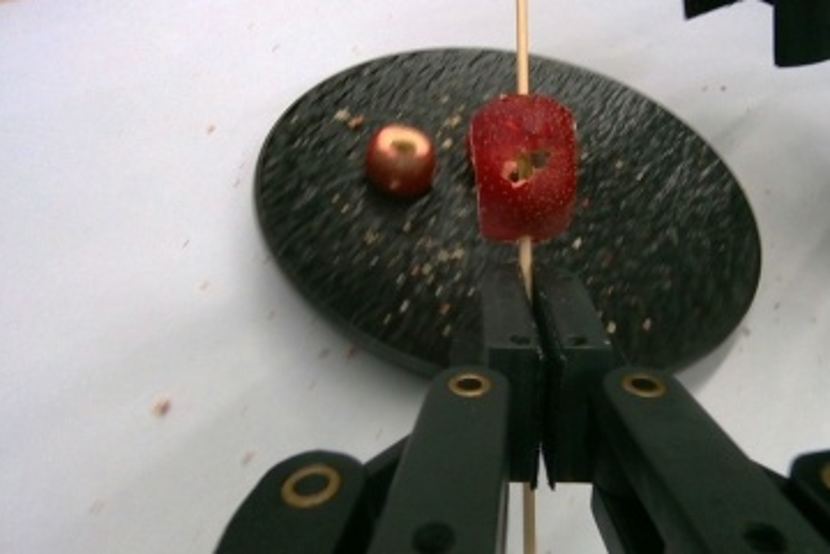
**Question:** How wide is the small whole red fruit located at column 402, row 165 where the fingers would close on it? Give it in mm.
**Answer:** 27 millimetres

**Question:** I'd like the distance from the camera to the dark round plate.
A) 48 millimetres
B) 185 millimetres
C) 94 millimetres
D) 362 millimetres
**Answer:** B

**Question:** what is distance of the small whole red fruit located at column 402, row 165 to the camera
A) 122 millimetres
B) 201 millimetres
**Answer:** B

